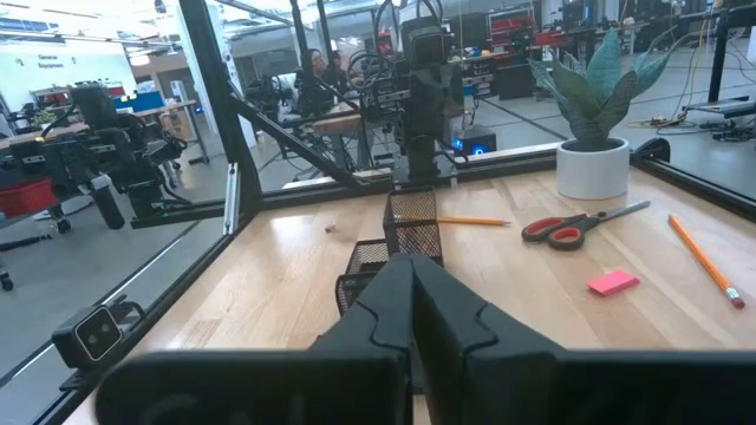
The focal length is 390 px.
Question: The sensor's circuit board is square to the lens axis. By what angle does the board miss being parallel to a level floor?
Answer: 68°.

